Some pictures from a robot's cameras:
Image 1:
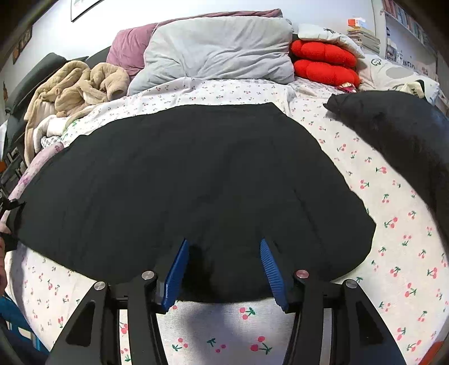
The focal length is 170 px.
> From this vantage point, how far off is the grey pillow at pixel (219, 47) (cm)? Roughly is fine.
Approx. 61 cm.
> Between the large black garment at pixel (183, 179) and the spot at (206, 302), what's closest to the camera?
The spot at (206, 302).
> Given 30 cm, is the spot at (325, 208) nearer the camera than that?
Yes.
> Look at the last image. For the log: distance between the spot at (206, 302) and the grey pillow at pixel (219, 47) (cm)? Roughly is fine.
Approx. 94 cm.
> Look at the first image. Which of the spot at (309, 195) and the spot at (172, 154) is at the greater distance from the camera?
The spot at (172, 154).
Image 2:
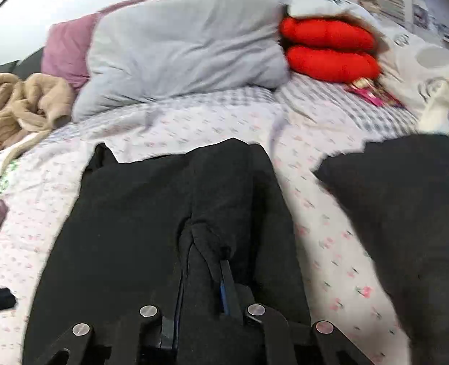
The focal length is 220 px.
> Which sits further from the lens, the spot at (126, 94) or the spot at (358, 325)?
The spot at (126, 94).
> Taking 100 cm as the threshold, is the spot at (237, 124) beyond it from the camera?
No.
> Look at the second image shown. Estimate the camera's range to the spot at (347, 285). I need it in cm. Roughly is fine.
Approx. 21 cm.
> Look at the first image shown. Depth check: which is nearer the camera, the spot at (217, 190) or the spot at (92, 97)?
The spot at (217, 190).
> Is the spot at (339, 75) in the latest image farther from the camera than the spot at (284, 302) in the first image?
Yes.
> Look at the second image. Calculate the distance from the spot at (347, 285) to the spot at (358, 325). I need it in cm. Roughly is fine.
Approx. 5 cm.
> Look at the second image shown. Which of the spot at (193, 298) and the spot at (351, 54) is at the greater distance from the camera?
The spot at (351, 54).
